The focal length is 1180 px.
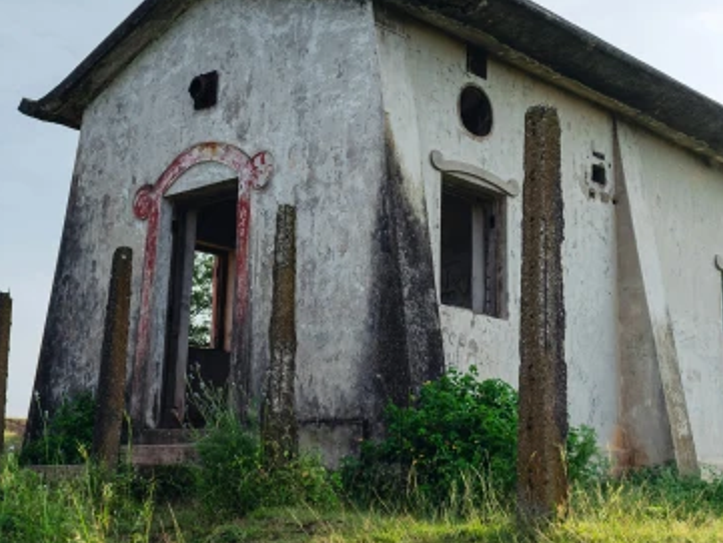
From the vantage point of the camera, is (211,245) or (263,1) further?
(211,245)

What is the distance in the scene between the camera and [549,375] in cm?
715

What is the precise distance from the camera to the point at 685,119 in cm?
1338

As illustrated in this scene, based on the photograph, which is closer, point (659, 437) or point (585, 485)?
point (585, 485)

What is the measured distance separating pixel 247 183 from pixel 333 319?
179 cm

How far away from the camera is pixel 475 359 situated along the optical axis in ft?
35.5

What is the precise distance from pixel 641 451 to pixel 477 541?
5.72 metres

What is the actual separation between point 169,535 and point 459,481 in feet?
7.45

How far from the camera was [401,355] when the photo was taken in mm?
9752

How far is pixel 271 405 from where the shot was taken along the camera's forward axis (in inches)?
351

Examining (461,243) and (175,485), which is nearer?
(175,485)

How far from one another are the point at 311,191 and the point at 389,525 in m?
3.77

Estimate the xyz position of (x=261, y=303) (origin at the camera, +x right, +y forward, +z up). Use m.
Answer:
(-0.91, 10.72, -0.29)

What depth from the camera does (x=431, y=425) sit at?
9.35 metres

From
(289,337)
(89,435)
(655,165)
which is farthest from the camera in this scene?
(655,165)

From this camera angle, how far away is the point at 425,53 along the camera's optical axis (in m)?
10.9

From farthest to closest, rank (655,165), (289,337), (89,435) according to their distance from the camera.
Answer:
(655,165)
(89,435)
(289,337)

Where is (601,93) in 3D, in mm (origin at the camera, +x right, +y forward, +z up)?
(2558, 12538, 1901)

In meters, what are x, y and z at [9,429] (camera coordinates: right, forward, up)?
(-5.53, 18.50, -2.47)

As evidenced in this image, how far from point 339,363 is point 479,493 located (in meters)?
1.80

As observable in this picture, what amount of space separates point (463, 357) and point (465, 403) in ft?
3.93

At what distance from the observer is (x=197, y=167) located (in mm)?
11727

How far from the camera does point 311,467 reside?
29.2ft
